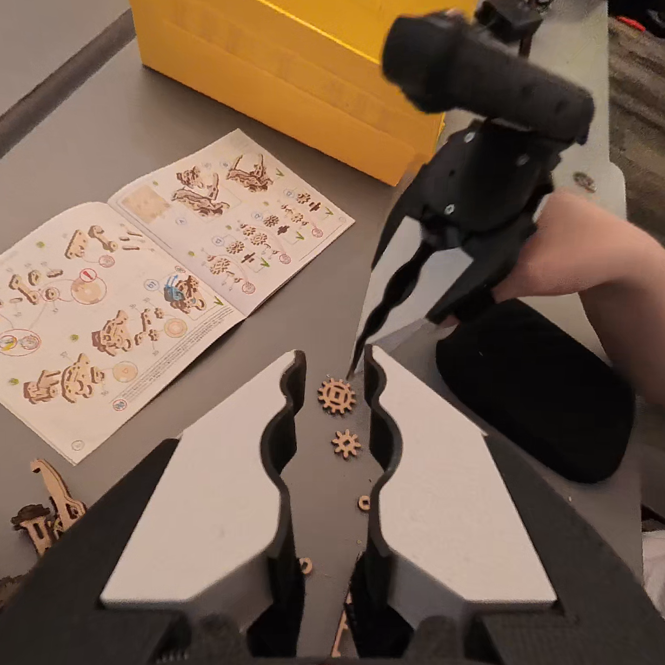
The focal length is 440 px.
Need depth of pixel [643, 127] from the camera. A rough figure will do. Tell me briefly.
Pixel [643, 127] lies at roughly 95 in from the camera.
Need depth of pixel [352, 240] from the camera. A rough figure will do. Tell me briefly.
Pixel [352, 240] lies at roughly 16 in from the camera.
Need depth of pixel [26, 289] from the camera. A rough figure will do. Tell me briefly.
Pixel [26, 289] lies at roughly 12 in from the camera.
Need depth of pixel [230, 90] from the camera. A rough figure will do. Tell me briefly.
Pixel [230, 90] lies at roughly 17 in from the camera.
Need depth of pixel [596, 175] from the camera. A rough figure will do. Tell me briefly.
Pixel [596, 175] lies at roughly 24 in from the camera.
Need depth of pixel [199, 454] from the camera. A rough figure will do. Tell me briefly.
Pixel [199, 454] lies at roughly 3 in from the camera.
